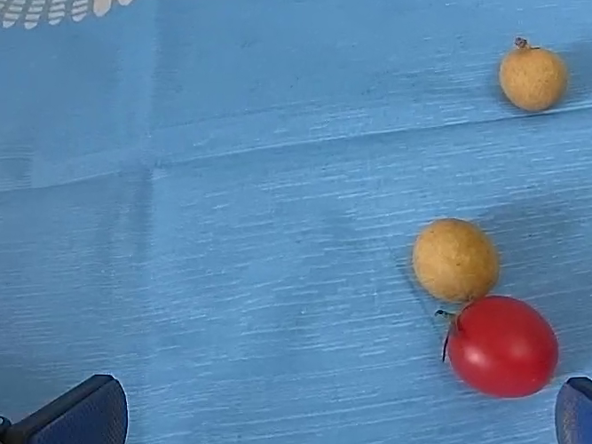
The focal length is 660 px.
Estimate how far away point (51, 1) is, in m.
0.321
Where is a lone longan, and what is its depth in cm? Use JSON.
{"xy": [533, 79], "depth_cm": 24.3}
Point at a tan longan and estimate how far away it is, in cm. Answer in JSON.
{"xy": [453, 258], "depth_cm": 20.4}
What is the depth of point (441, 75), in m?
0.268
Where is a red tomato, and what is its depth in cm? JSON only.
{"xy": [502, 347], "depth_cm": 18.5}
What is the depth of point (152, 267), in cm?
23.3
